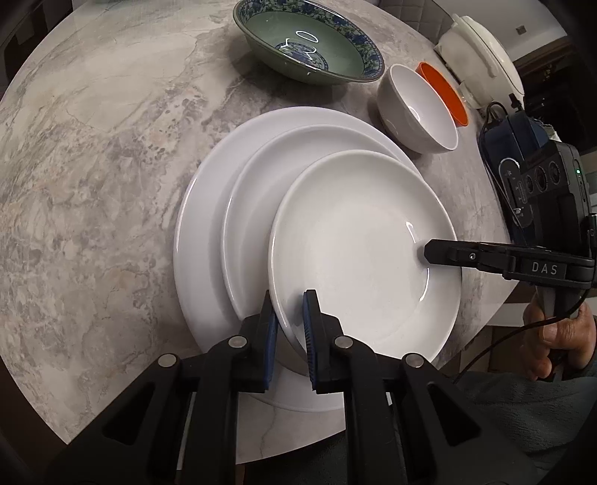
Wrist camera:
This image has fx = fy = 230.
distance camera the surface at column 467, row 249 12.9 cm.
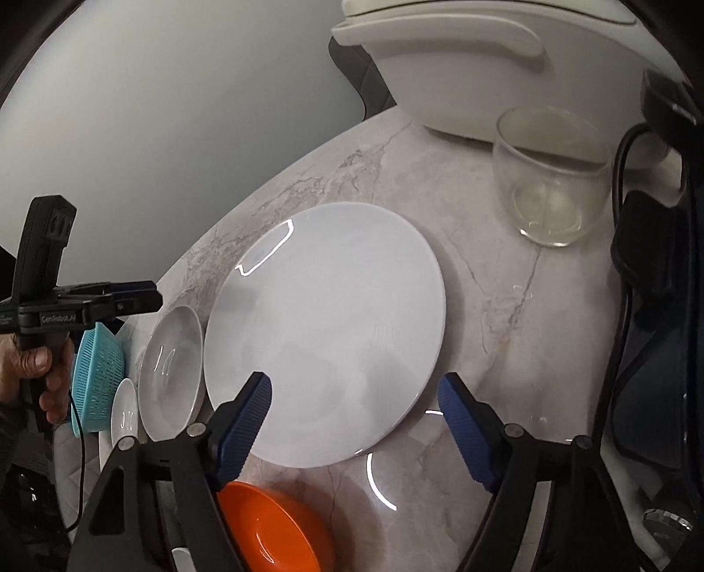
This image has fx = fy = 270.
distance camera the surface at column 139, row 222 66.8 cm.
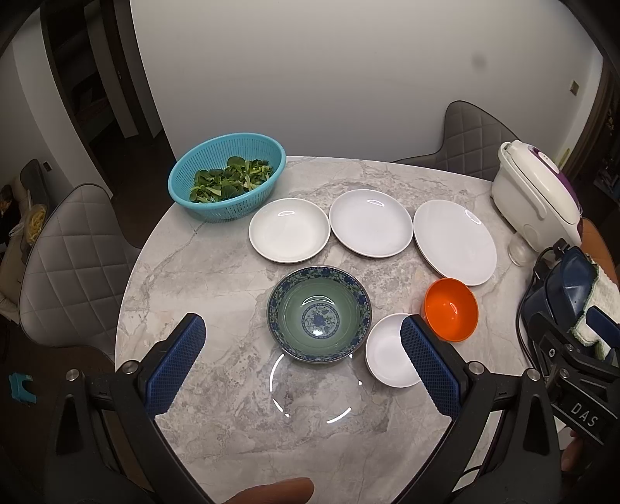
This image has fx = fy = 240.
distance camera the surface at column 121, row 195 166.5 cm.
